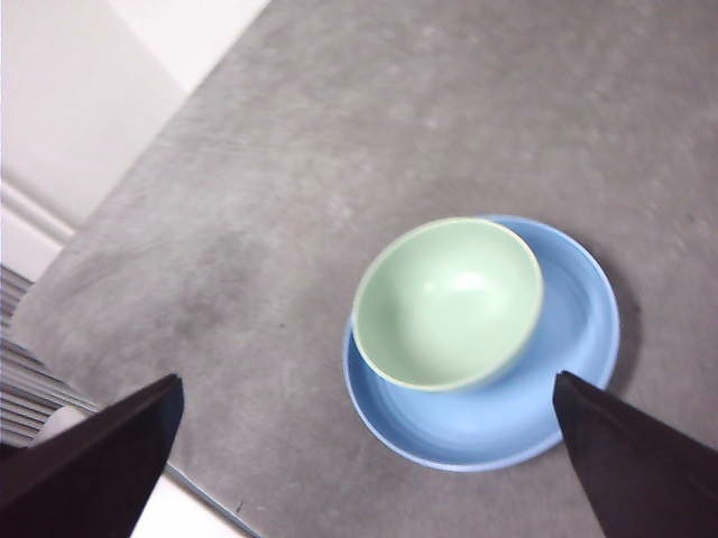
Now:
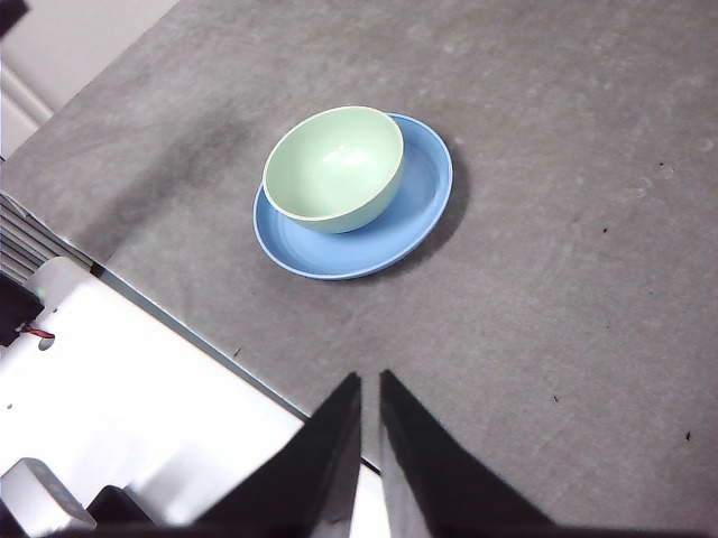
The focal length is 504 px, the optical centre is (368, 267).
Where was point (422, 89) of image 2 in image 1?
[410, 171]
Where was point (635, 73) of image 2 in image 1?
[642, 117]
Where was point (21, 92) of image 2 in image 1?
[48, 221]
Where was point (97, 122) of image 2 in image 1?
[99, 253]
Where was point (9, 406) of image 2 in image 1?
out of view
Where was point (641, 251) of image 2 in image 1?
[690, 336]
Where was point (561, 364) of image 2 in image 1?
hidden
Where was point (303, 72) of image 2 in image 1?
[289, 171]
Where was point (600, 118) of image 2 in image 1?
[611, 175]
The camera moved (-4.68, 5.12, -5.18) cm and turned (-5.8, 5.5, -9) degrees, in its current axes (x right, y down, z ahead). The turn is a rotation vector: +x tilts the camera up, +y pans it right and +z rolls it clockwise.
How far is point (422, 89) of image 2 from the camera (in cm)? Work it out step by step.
Same point in image 1: (410, 171)
Lens distortion: small
Corrected for the turn = (410, 171) rotated by (5.8, -5.5, 9) degrees = (381, 122)
Disparity in x = 381 - 422 = -41 px
Pixels from centre = 381 - 368 = 13 px
Depth = (focal length · move right - pixels from centre · move ahead) / disparity = (504 · (-4.68) - 13 · (-5.18)) / (-41) = (-2358.72 - (-67.34)) / (-41) = -2291.38 / (-41) = 55.9 cm
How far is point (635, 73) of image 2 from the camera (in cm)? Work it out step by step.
Same point in image 1: (642, 117)
Lens distortion: small
Corrected for the turn = (642, 117) rotated by (5.8, -5.5, 9) degrees = (613, 110)
Disparity in y = 110 - 73 = 37 px
Pixels from centre = 110 - 267 = -157 px
Depth = (focal length · move down - pixels from centre · move ahead) / disparity = (504 · 5.12 - (-157) · (-5.18)) / 37 = (2580.48 - 813.26) / 37 = 1767.22 / 37 = 47.8 cm
